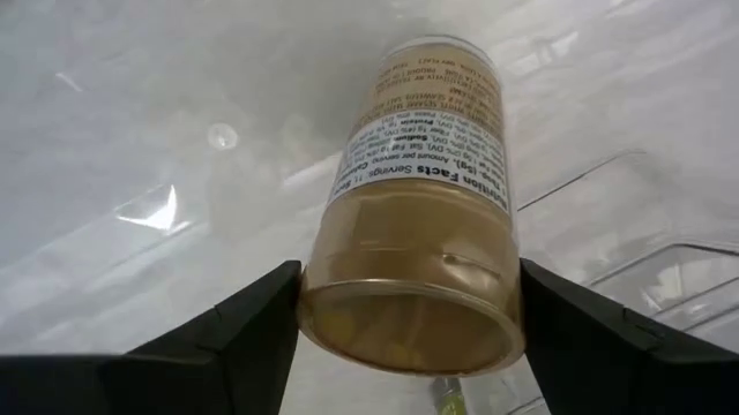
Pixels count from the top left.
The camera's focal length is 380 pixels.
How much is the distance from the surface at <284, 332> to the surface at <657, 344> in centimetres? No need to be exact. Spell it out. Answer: Seven centimetres
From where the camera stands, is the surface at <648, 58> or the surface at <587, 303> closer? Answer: The surface at <587, 303>
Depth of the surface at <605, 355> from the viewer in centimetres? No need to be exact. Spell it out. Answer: Seven centimetres
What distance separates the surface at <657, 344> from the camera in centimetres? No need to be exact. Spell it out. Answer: Six centimetres
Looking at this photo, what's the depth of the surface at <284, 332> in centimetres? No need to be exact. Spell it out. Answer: Nine centimetres
